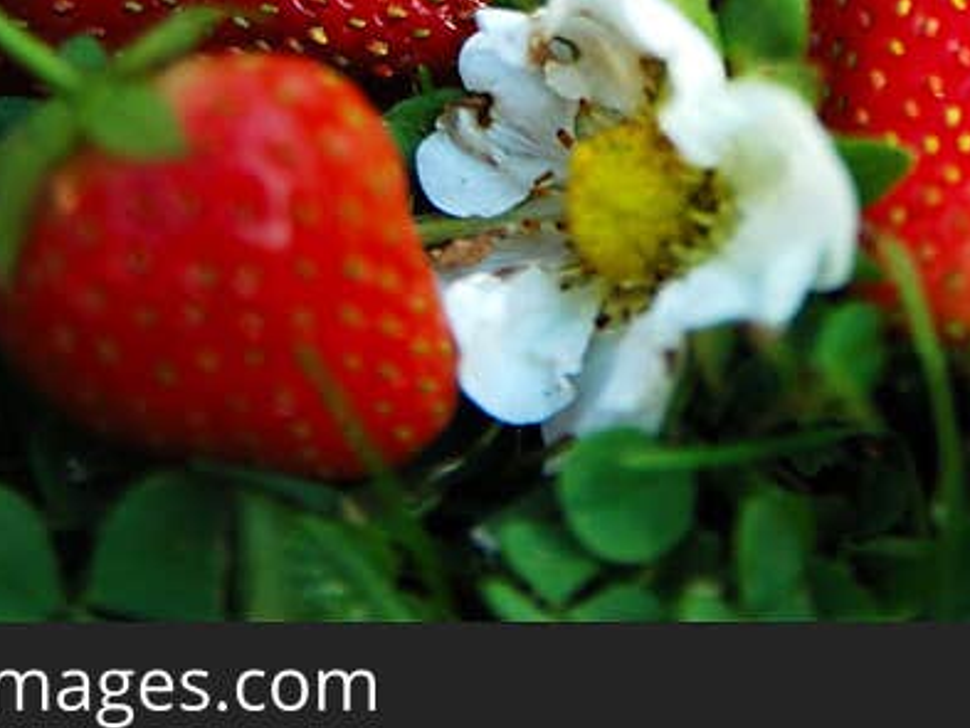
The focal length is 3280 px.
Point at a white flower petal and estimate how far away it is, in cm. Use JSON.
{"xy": [766, 208], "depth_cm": 17.3}
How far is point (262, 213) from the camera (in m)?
0.166
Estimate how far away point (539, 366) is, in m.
0.180
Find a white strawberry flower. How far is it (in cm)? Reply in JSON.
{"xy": [623, 201], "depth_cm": 18.0}
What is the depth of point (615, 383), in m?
0.178
